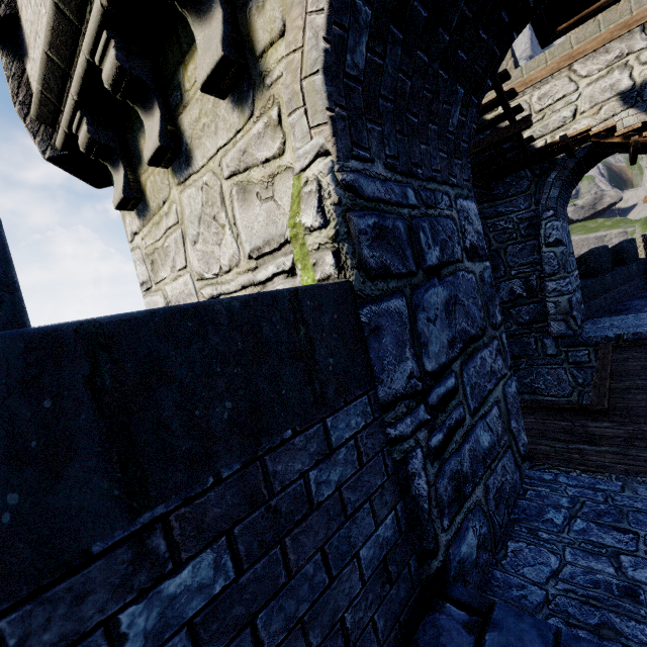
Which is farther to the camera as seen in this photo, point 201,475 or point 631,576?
point 631,576

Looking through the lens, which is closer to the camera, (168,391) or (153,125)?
(168,391)

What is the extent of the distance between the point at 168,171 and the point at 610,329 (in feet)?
31.3

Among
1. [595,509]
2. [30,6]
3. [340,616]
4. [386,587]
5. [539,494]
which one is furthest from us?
[30,6]

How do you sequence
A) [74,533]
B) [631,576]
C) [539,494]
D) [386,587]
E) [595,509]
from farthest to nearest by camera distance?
[539,494] > [595,509] > [631,576] > [386,587] > [74,533]

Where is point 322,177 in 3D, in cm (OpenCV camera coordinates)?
(0, -74, 163)

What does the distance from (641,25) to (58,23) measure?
9385mm

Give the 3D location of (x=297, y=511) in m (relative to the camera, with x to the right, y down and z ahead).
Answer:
(-0.10, 0.70, 1.20)

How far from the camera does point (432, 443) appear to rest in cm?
190

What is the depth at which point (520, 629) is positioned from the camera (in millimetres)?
1426

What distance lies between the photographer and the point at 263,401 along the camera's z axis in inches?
45.5

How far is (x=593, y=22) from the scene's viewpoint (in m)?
7.50

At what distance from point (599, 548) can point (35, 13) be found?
6.39 meters

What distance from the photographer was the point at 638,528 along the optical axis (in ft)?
7.56

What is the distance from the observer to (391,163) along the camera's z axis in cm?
202

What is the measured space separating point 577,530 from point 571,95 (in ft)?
28.0

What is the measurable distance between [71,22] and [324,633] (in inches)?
170

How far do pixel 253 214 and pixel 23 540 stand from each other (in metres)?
1.97

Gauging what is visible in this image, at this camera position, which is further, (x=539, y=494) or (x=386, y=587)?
(x=539, y=494)

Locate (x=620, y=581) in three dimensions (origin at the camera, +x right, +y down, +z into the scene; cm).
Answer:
(181, 157, 197)

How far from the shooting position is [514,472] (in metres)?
2.86

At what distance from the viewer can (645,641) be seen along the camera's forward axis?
65.1 inches

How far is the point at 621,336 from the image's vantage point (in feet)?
23.4
